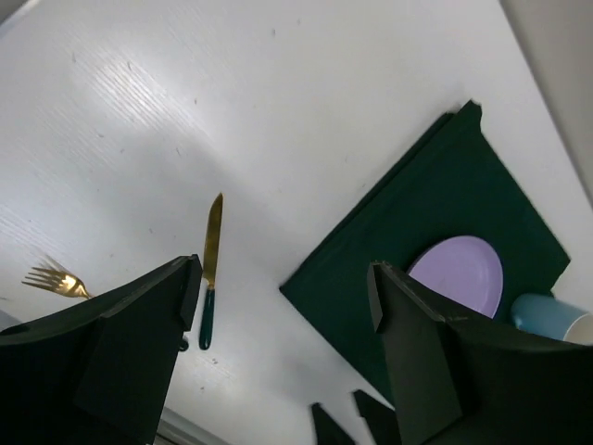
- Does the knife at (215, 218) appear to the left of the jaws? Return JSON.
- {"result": true}
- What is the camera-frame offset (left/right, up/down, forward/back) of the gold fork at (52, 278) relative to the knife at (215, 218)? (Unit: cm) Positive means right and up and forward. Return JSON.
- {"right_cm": -16.3, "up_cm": -6.4, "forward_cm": -4.5}
